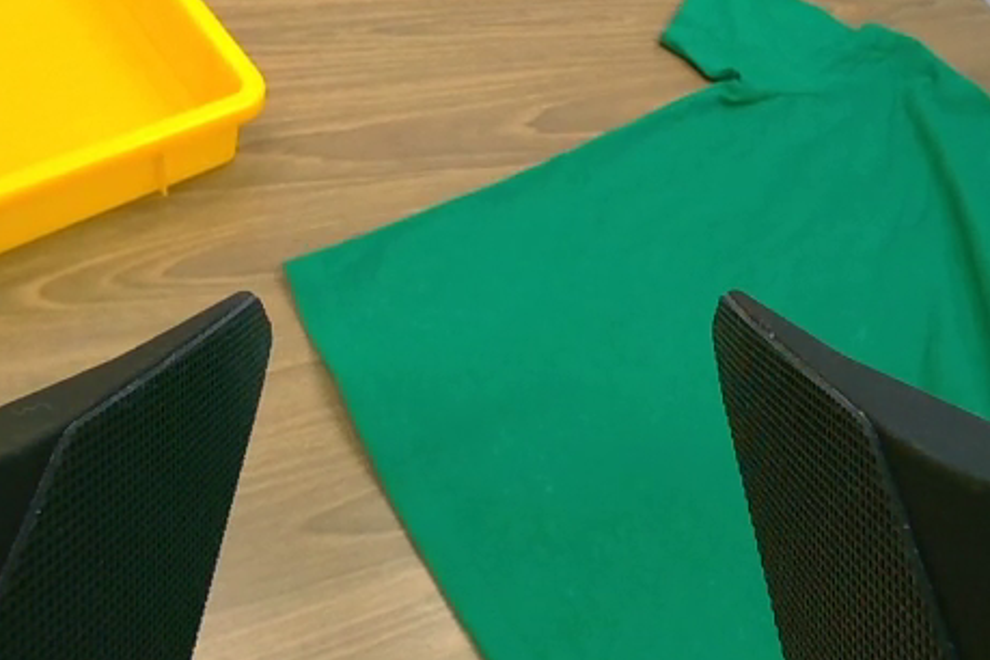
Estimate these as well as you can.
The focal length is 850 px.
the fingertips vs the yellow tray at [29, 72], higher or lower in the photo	lower
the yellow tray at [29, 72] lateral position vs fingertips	27.6 centimetres left
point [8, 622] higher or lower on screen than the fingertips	lower
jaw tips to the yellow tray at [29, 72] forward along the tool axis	28.2 centimetres
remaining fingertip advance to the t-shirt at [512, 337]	15.7 centimetres
